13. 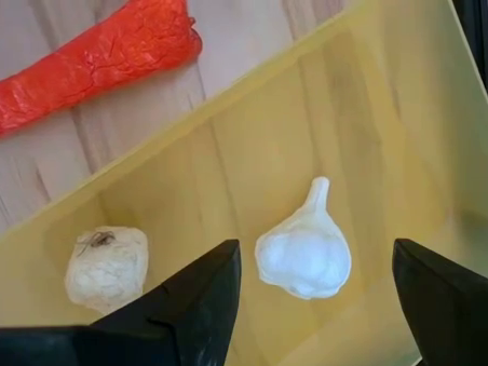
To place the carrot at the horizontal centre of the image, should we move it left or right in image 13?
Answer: right
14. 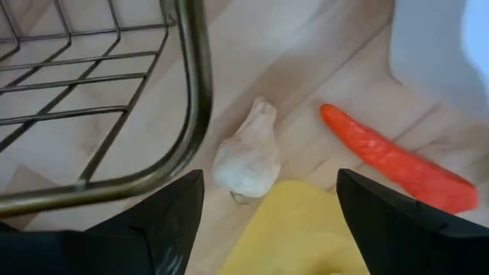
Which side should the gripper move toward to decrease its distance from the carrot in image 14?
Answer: right
